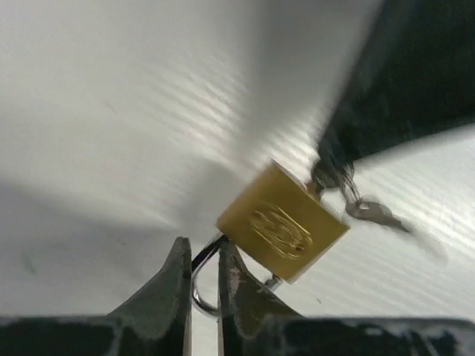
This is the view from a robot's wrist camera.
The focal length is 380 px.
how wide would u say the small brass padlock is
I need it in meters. 0.034
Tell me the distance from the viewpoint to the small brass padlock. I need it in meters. 0.128
